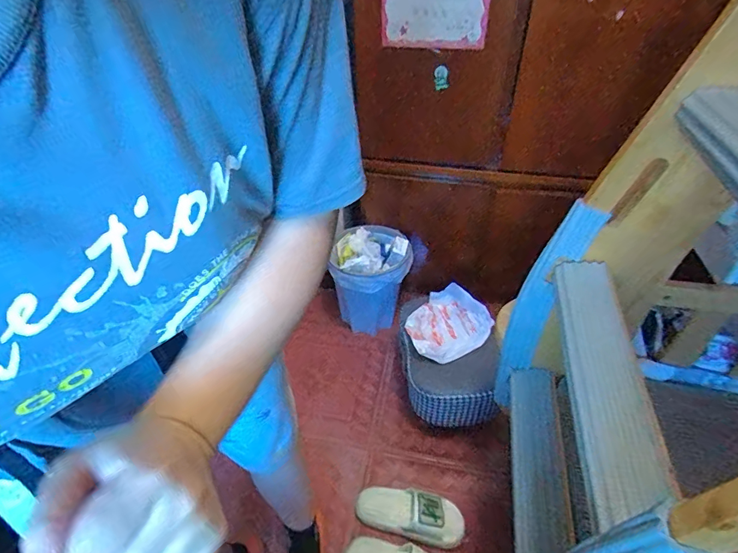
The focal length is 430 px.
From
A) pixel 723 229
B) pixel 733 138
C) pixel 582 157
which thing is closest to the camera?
pixel 733 138

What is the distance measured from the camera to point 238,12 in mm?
194

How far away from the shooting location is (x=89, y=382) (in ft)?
0.788

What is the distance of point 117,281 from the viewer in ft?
0.694

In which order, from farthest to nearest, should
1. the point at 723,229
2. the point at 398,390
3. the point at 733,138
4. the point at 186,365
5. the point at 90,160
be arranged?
the point at 398,390, the point at 723,229, the point at 733,138, the point at 186,365, the point at 90,160

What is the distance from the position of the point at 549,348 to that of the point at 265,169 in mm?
677

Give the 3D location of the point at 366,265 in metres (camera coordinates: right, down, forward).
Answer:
(-0.007, -0.031, 1.252)

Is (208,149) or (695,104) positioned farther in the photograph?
(695,104)

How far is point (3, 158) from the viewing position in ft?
0.546

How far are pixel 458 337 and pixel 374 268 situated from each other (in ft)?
1.048

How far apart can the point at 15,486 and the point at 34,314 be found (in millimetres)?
359

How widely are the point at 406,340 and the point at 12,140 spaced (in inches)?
39.77

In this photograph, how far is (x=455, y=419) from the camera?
41.34 inches

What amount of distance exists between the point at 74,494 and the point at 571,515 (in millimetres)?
658

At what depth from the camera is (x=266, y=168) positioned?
25.5 cm

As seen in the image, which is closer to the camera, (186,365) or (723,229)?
(186,365)

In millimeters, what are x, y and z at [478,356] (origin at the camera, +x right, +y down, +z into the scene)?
(271, 198, 1066)

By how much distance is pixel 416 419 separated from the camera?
3.975ft

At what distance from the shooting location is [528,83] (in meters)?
1.071

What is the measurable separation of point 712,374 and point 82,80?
1075mm

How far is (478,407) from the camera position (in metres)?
1.014

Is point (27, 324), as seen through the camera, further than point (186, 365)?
No

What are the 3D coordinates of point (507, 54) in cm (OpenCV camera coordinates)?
(34.8, -55.5, 107.6)
